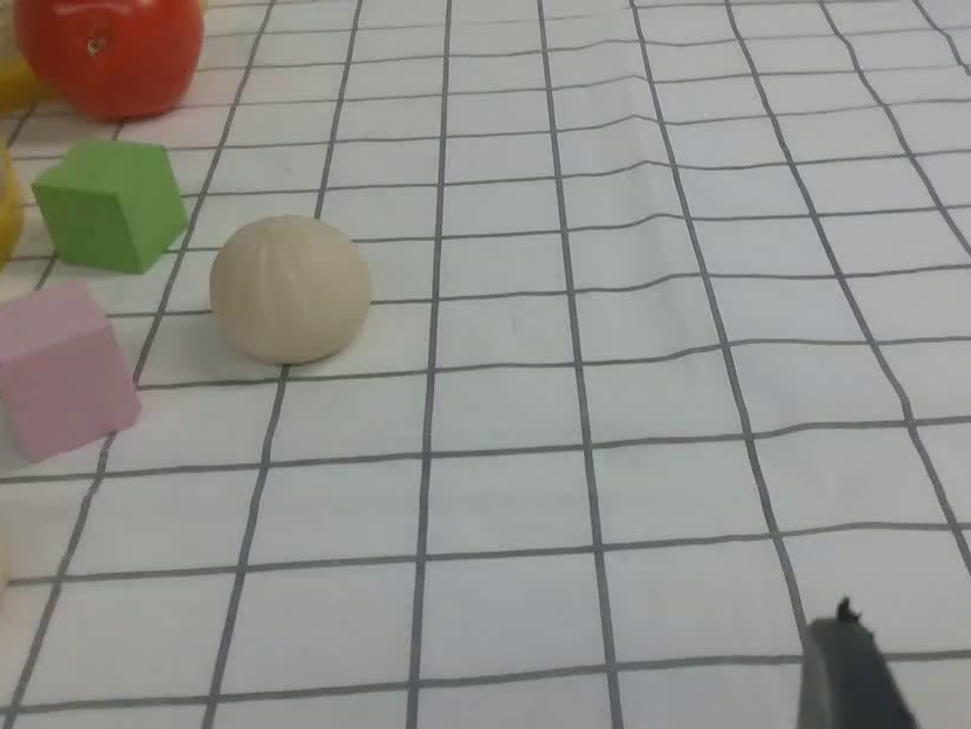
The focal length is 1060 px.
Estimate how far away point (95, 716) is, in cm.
25.5
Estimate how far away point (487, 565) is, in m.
0.283
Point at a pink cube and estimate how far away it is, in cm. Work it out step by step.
Location: (46, 341)
Opposite edges: (27, 296), (86, 442)
Span in pixels = √((86 - 27)² + (442 - 296)²) = 157 px
Actual span ≈ 4.6 cm
Depth = focal length · actual span / span in pixels = 1060 · 4.6 / 157 = 31.1 cm
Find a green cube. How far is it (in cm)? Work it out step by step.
Location: (109, 191)
Opposite edges: (89, 142), (134, 271)
Span in pixels = √((134 - 89)² + (271 - 142)²) = 137 px
Actual span ≈ 5.0 cm
Depth = focal length · actual span / span in pixels = 1060 · 5.0 / 137 = 38.7 cm
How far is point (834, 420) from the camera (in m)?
0.318
